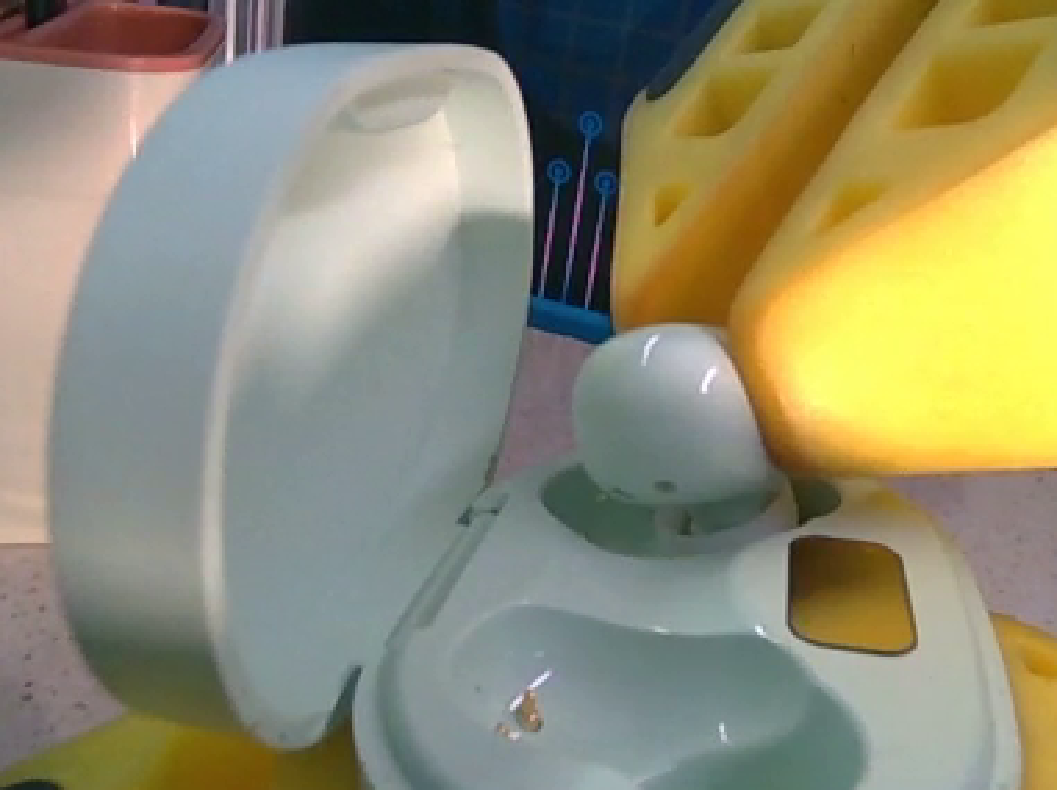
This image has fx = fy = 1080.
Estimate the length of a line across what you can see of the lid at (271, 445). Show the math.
True size: about 3.8 cm
Endpoints: (215, 725), (351, 46)
Apparent size = sqrt((351 - 215)^2 + (725 - 46)^2) = 692 px
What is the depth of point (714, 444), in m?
0.079
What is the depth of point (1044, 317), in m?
0.078
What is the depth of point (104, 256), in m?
0.049
